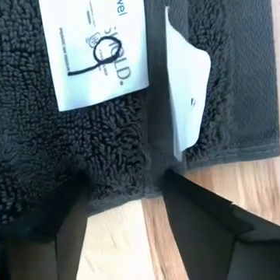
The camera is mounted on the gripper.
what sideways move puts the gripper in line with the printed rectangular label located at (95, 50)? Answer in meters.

left 0.014

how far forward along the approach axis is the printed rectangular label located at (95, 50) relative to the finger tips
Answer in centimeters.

0.6

